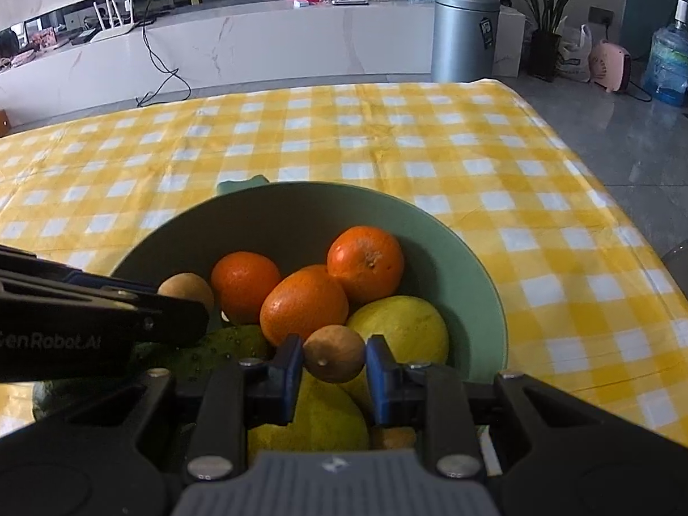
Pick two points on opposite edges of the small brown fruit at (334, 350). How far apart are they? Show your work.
Physical size ~ 1.9 cm
Opposite edges: (334, 324), (334, 383)
Apparent size = 383 - 324 = 59 px
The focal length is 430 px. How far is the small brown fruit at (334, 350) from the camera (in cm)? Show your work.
Distance from the camera = focal length * physical size / apparent size = 430 * 1.9 / 59 = 13.8 cm
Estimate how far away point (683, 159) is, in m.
1.225
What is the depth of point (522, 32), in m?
1.556
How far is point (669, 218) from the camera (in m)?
0.971
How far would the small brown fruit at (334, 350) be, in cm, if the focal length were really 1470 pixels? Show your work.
Distance from the camera = focal length * physical size / apparent size = 1470 * 1.9 / 59 = 47.3 cm
